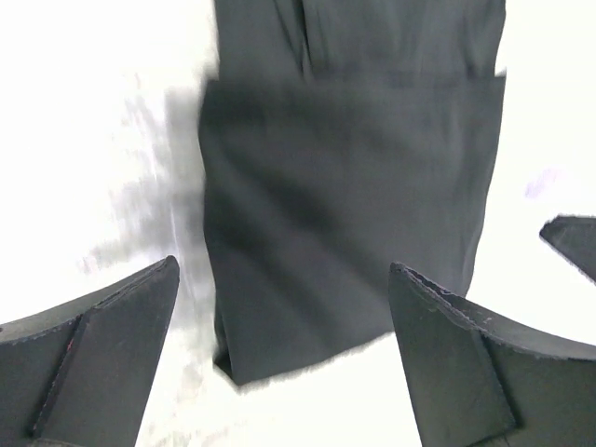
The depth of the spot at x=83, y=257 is 18 centimetres.
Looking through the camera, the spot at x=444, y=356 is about 9 centimetres away.
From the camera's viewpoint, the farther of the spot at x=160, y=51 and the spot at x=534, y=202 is the spot at x=534, y=202.
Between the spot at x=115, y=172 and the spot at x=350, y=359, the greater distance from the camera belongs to the spot at x=350, y=359.
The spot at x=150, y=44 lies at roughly 17 centimetres from the camera.
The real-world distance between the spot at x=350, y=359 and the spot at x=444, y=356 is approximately 22 centimetres.
